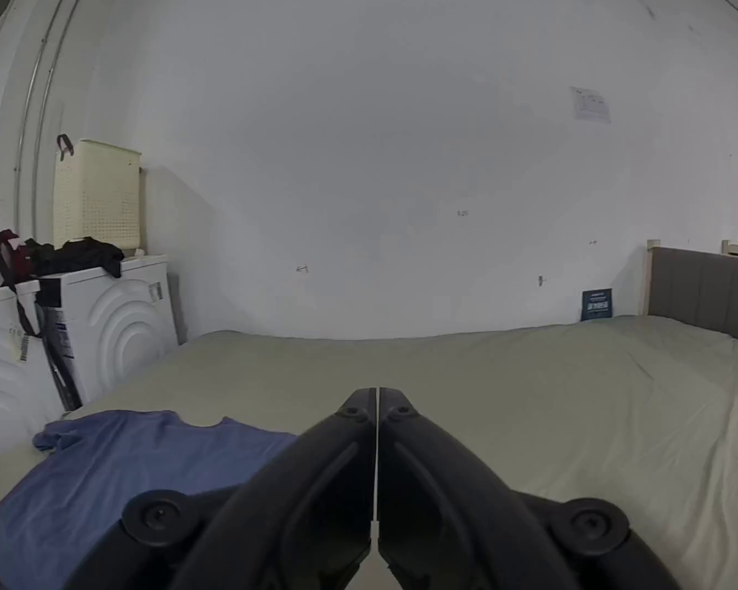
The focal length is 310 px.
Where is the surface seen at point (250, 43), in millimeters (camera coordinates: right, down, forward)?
(-563, -1131, 1037)

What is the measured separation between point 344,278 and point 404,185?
431 millimetres

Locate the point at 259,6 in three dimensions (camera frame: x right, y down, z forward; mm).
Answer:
(-555, -1362, 990)

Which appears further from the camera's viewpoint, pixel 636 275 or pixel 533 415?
pixel 636 275

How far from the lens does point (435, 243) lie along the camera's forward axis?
1.165 meters

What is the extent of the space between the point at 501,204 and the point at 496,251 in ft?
0.622

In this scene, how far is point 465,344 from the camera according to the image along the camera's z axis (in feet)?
3.413

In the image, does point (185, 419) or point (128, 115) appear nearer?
point (185, 419)

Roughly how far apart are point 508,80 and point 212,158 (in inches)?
52.19

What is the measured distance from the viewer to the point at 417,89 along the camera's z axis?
3.444ft

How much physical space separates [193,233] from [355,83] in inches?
37.39

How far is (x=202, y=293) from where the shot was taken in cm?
128.0

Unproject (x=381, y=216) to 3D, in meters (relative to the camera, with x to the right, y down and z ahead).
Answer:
(0.045, -0.300, 1.160)

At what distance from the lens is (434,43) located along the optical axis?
3.274ft

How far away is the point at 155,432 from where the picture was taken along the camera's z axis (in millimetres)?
537

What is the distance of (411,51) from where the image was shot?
1.015 m

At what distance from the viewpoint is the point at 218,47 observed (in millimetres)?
1044

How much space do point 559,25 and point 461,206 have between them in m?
1.116

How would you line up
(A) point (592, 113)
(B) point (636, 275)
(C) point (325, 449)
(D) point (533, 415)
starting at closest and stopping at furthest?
(C) point (325, 449) → (D) point (533, 415) → (A) point (592, 113) → (B) point (636, 275)

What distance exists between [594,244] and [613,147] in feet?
1.566

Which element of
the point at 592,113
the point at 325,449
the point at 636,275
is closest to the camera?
the point at 325,449

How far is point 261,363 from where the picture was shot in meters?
0.939
